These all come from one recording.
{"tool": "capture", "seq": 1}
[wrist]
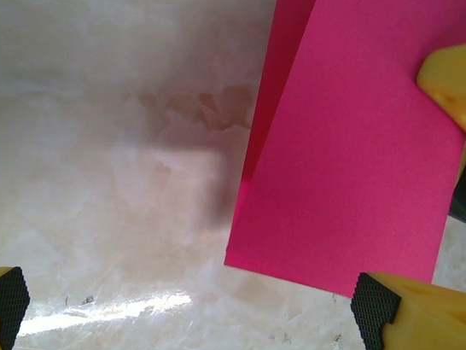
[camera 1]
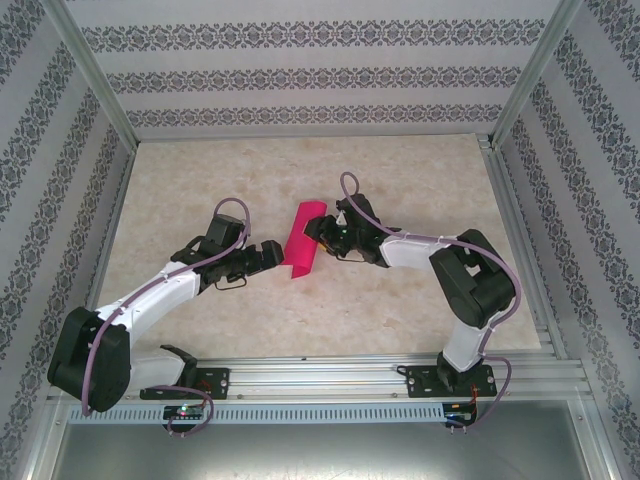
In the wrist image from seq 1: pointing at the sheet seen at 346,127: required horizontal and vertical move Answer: The move is 0.062 metres to the right and 0.027 metres up.
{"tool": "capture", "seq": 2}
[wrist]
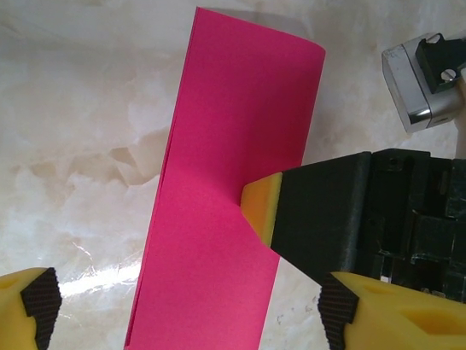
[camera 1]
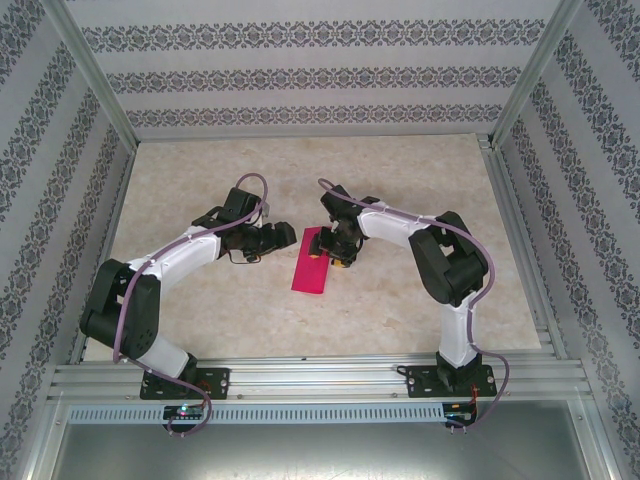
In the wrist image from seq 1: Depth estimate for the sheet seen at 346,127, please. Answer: 0.132 metres.
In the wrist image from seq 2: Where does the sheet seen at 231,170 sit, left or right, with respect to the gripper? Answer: Looks like right.
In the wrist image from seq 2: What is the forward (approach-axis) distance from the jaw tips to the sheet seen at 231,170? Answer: I'd say 0.104 metres.
